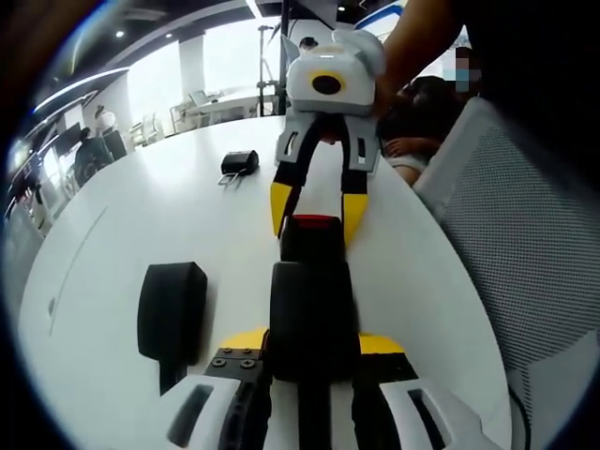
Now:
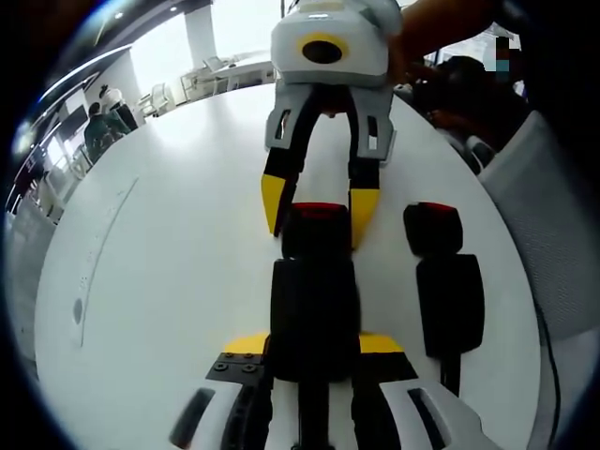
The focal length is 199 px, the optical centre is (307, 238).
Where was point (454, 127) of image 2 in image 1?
[417, 150]
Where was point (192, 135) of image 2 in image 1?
[152, 170]
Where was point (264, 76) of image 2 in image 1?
[246, 112]
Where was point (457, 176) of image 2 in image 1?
[380, 191]
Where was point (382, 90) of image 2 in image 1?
moved
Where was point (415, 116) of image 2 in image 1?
hidden
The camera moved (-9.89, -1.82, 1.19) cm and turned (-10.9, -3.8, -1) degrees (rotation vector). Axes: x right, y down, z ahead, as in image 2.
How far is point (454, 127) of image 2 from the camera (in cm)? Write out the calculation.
Same point in image 1: (417, 150)
Lens distortion: too large to triangulate
Depth ≈ 54.5 cm
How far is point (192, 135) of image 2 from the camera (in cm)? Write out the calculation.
Same point in image 1: (152, 170)
Lens distortion: too large to triangulate
Depth ≈ 29.9 cm
